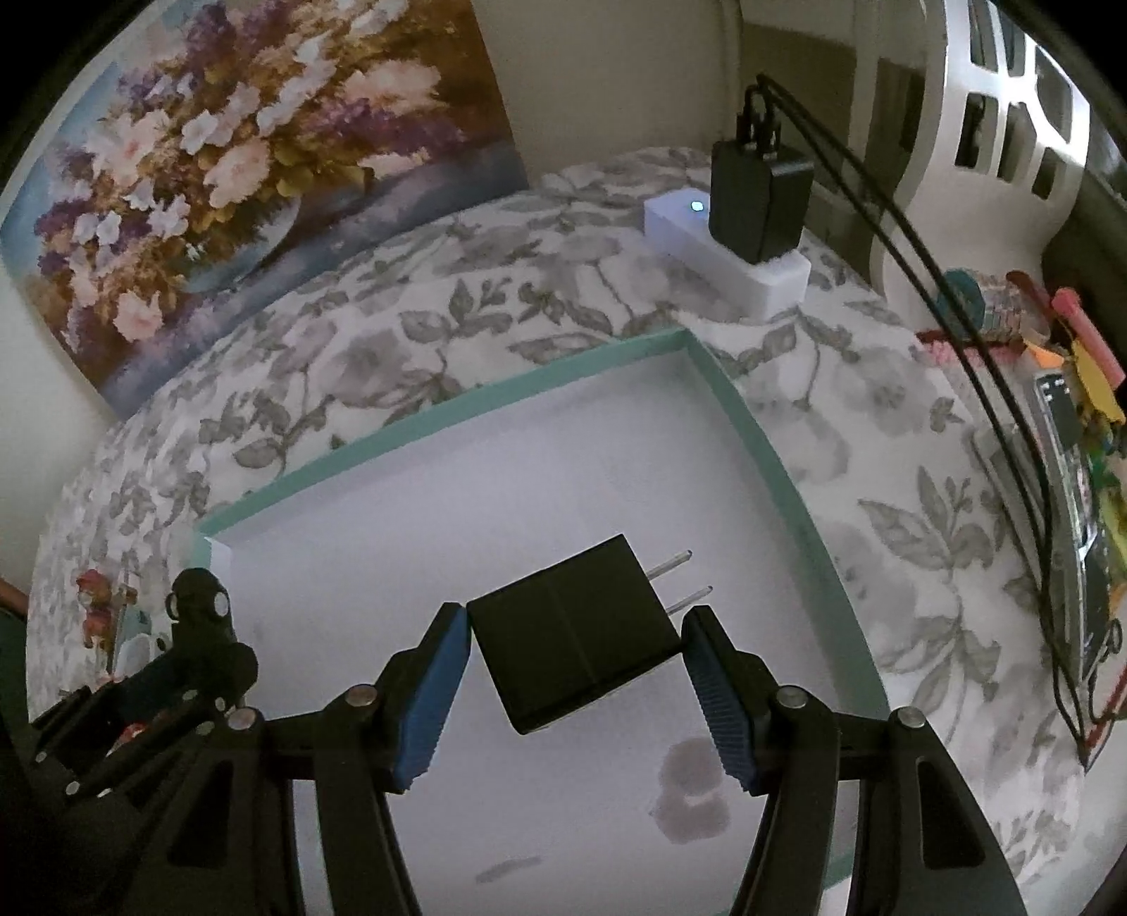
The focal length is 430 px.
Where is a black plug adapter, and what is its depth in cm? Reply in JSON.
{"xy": [584, 624], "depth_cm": 10.7}
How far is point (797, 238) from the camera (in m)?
0.19
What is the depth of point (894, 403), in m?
0.18
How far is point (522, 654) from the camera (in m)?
0.10
